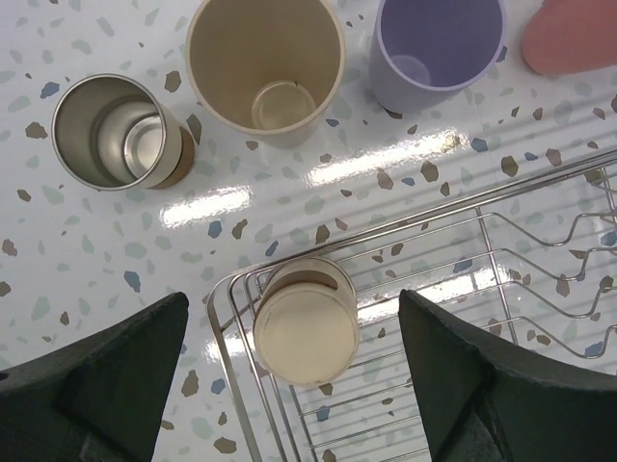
[request] To bring the metallic cup located at (119,140) and the gripper together by moving only the gripper, which way should it go in the camera view: left or right?
[reply] left
[request] Pushed sideways the short way to the frame's border, which border does the rack located at (515,257) hit, left or right?
[reply] right
[request] Relative to the gripper in the camera image, which side does the metallic cup located at (119,140) leave unoccupied, left or right?
[reply] right
